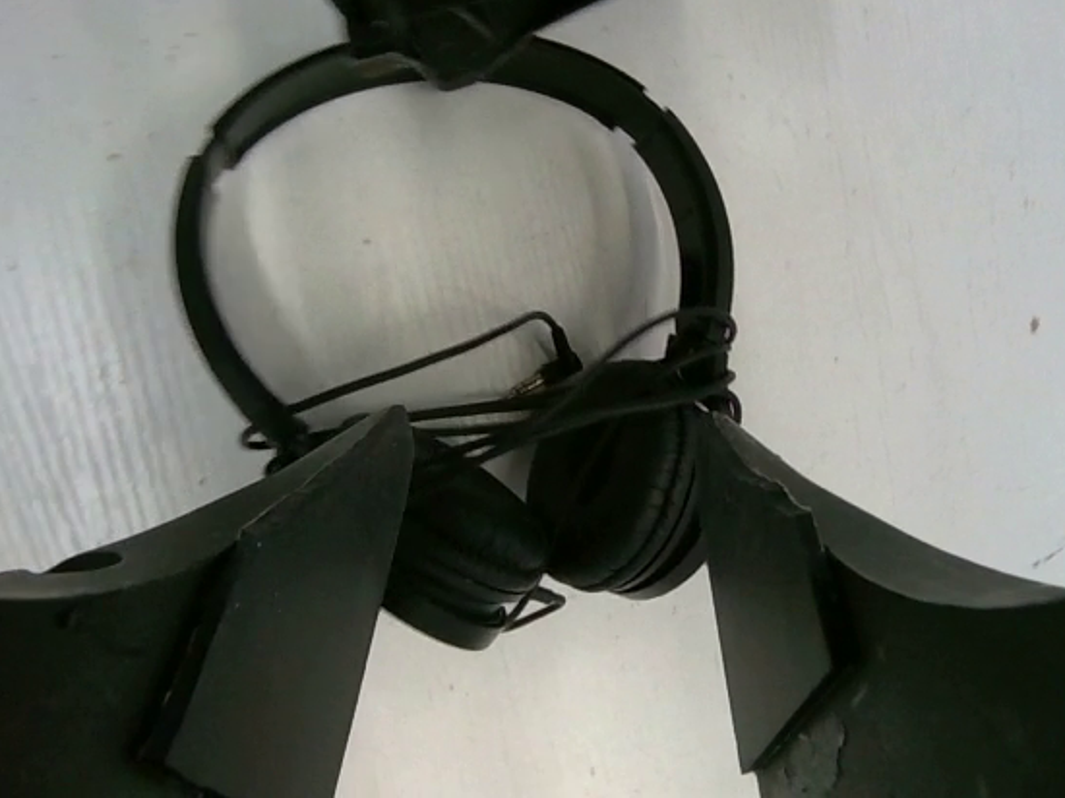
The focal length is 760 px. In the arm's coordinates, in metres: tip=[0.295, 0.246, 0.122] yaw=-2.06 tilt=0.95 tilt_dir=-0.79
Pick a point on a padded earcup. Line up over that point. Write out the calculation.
Padded earcup: pixel (610, 487)
Going straight down, the gripper lands at: (438, 393)
Gap right in the picture ~ 0.039 m
Gap up in the picture ~ -0.024 m
Picture right, in the arm's axes = (cos(yaw), sin(yaw)) = (cos(-2.06), sin(-2.06)) = (-0.470, -0.883)
Picture up, in the arm's axes = (-sin(yaw), cos(yaw)) = (0.883, -0.470)
Move = gap right * picture right + gap up * picture up = 0.039 * (-0.470, -0.883) + (-0.024) * (0.883, -0.470) = (-0.040, -0.023) m
New position = tip + move = (0.295, 0.246) + (-0.040, -0.023) = (0.255, 0.223) m
Distance to move = sqrt((-0.040)**2 + (-0.023)**2) = 0.046 m
Lined up to begin with (within 0.02 m)? 0.046 >= 0.02, so no
